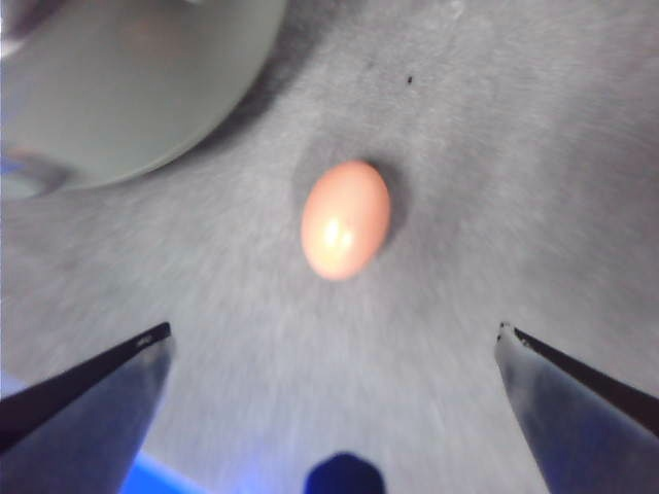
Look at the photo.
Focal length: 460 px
If a grasp were aimed at the exact centre of this view, on which side of the gripper would the pot @ x=123, y=82 be, right or left? Return JSON.
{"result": "left"}

Which way should the camera turn, left or right, for the pot @ x=123, y=82 to leave the frame before whatever is at the centre of the current view does? Return JSON.
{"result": "right"}

